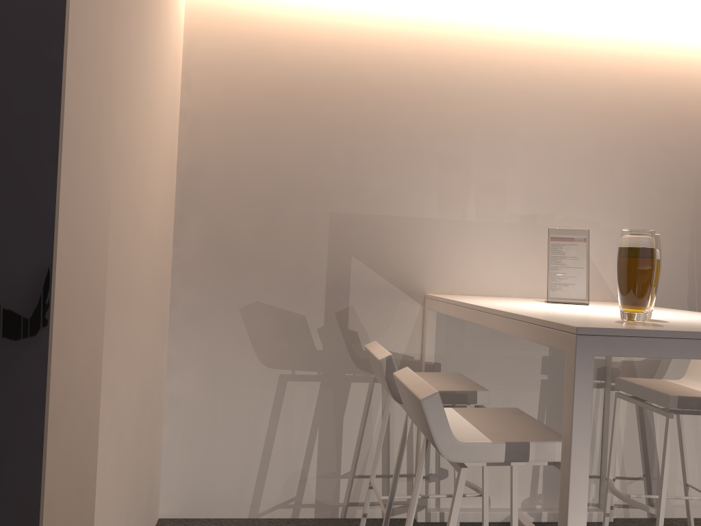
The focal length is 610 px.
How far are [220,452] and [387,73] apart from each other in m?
1.96

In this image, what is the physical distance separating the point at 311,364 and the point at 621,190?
5.84 ft

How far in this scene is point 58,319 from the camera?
1.37m

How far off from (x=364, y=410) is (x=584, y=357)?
1.61 metres

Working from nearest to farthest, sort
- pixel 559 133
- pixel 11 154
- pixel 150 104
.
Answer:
1. pixel 11 154
2. pixel 150 104
3. pixel 559 133

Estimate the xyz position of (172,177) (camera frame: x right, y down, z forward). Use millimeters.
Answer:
(-794, -382, 2702)

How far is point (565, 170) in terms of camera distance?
119 inches

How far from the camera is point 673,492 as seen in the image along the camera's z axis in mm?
3108

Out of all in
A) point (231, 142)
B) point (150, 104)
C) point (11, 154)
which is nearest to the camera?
point (11, 154)

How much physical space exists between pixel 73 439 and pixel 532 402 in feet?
7.24

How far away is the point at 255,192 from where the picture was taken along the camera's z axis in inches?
112

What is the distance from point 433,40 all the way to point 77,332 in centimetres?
220

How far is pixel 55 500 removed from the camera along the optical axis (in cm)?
141

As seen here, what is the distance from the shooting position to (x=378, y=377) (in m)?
2.56

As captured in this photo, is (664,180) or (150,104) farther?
(664,180)

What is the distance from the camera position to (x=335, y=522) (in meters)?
2.85

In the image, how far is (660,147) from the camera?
309 cm

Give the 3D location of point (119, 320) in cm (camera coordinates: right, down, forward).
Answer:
(-73, 18, 191)

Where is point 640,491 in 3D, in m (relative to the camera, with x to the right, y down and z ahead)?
(1.47, 1.16, 3.09)

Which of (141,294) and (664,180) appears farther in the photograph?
(664,180)

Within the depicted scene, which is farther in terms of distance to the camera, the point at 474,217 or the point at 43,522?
the point at 474,217

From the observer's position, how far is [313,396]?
2.88 meters

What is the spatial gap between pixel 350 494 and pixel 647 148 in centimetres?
227
